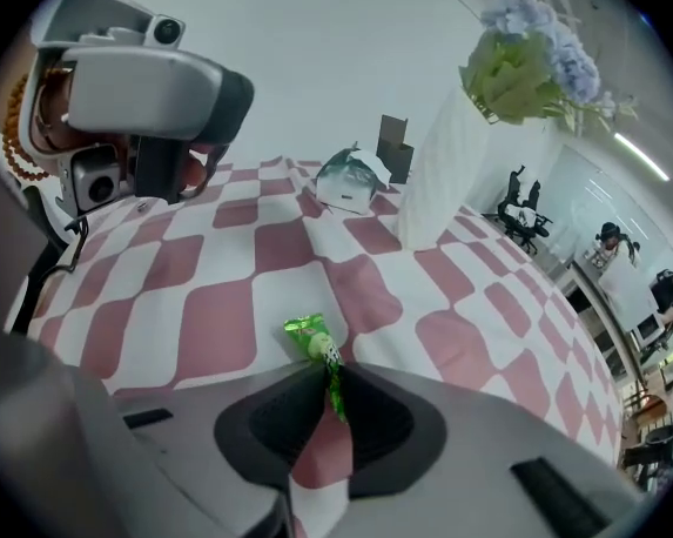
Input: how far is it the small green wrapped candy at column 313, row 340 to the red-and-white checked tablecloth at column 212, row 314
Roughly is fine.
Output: Roughly 4 in
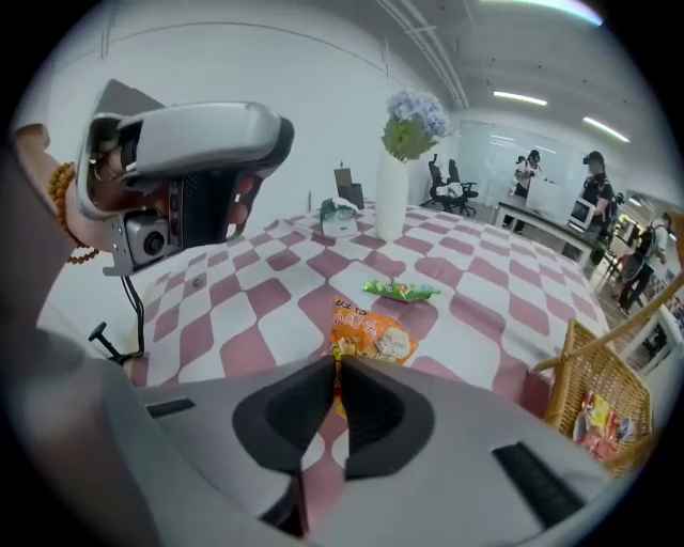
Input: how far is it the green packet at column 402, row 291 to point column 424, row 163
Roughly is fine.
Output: Roughly 129 in
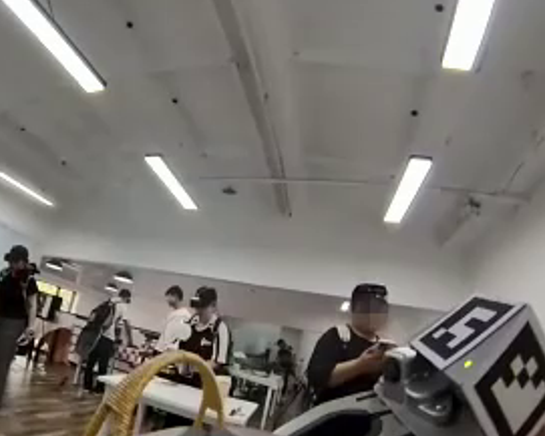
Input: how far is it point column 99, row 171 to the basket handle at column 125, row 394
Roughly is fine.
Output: Roughly 217 in
